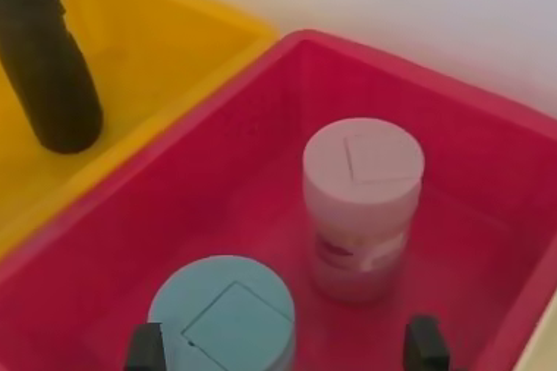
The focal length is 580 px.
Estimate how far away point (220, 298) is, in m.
0.198
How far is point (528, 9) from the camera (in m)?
0.284
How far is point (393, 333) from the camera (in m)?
0.276
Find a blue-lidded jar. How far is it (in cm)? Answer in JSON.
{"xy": [223, 330], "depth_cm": 19.0}
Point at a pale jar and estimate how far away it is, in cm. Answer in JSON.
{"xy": [362, 208], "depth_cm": 22.7}
